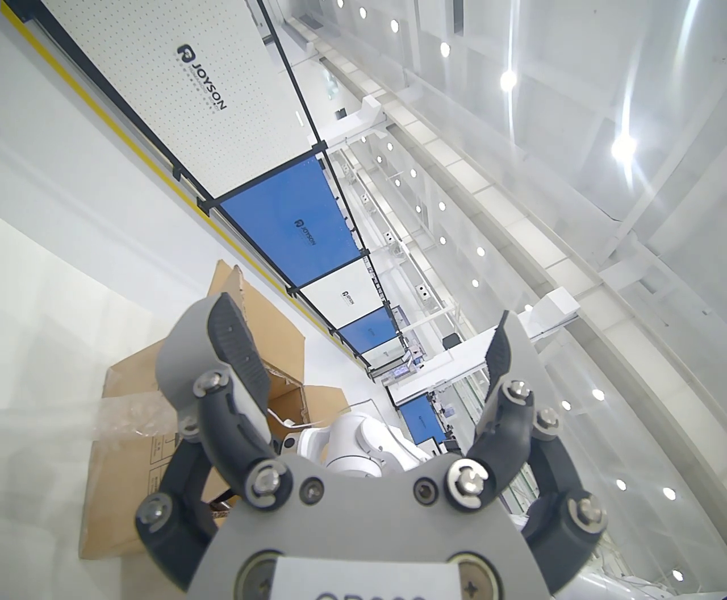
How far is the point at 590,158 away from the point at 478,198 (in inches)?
114.59

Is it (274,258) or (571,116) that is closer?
(274,258)

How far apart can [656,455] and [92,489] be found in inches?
397.67

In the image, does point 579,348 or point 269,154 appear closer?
point 269,154

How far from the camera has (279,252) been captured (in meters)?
2.911

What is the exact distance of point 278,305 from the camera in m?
2.949

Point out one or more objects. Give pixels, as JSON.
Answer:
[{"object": "box", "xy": [141, 425]}]

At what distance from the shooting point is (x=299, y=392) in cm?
59.1

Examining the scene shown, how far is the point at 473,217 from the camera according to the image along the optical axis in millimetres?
8787

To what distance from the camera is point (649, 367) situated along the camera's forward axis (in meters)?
5.753

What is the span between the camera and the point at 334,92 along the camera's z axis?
11267 mm

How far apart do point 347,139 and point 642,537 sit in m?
16.317

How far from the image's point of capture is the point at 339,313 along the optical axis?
4254 mm

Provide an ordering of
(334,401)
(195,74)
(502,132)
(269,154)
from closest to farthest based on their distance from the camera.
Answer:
(334,401) → (195,74) → (269,154) → (502,132)

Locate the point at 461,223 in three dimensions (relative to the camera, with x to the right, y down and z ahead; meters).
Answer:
(3.135, -2.636, 9.294)

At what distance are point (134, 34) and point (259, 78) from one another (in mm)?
700

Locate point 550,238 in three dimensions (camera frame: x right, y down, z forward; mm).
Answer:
(5022, -1694, 7429)

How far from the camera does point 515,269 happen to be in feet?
26.336
